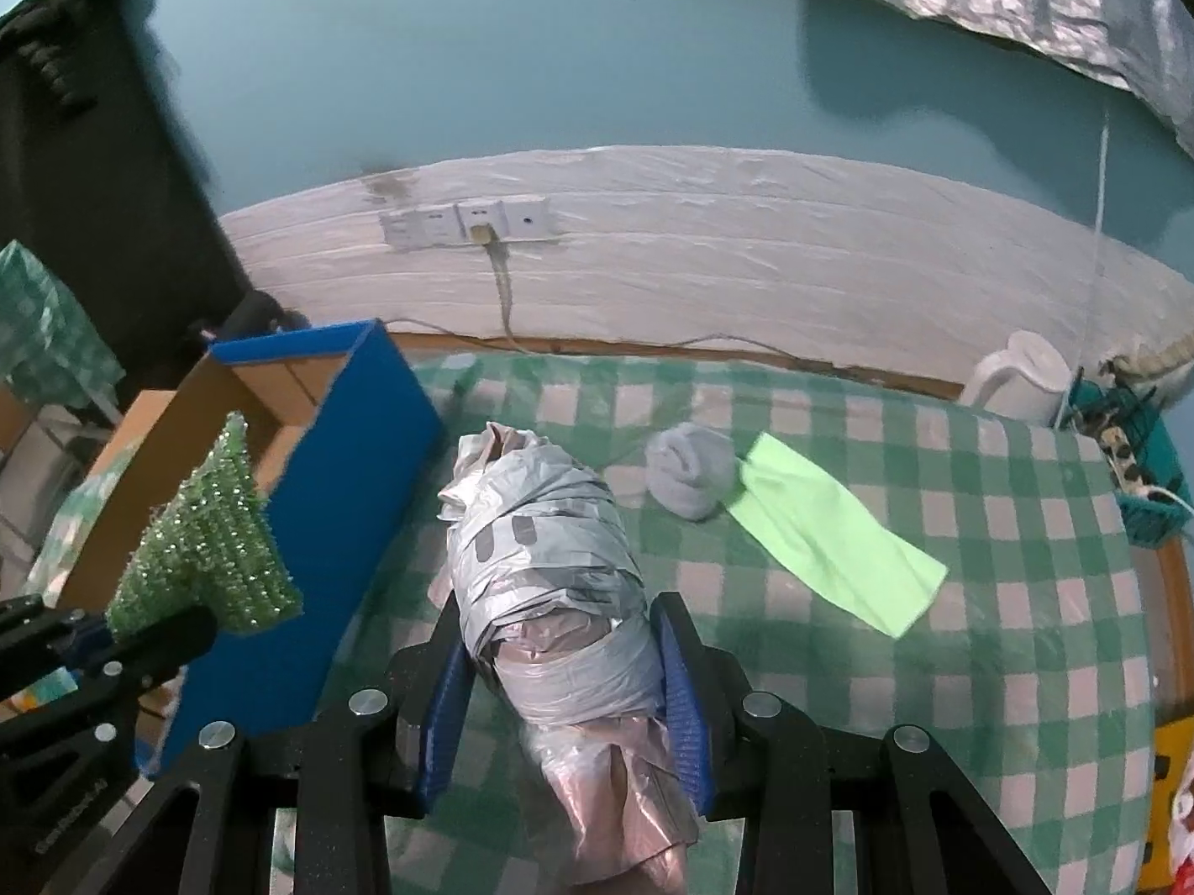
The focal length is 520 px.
Does the lime-green cloth strip have to shift right or left so it's in the horizontal middle of the photo?
Left.
Is the width of the rolled grey sock larger than 0.1 metres?
No.
Camera directions only: what left/right, up/down and forward/back move takes the rolled grey sock located at (691,471) to the lime-green cloth strip located at (830,529)? Give it in meters.
Right 0.09 metres, down 0.04 metres and back 0.01 metres.
